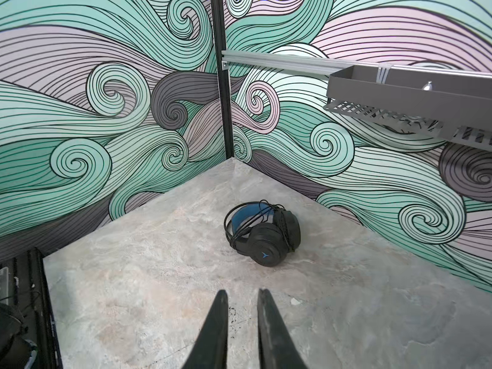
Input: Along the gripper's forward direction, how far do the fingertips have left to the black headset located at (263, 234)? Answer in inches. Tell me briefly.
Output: Approximately 12.5 in.
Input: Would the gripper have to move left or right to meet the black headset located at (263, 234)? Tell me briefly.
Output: Going by the photo, right.
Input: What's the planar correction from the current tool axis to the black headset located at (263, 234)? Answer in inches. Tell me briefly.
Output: It's 2.1 in right and 9.2 in down.
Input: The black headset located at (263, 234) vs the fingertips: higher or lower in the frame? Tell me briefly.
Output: The black headset located at (263, 234) is higher in the frame.
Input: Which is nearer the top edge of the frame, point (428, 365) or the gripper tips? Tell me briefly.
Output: The gripper tips are closer to the top edge than point (428, 365).
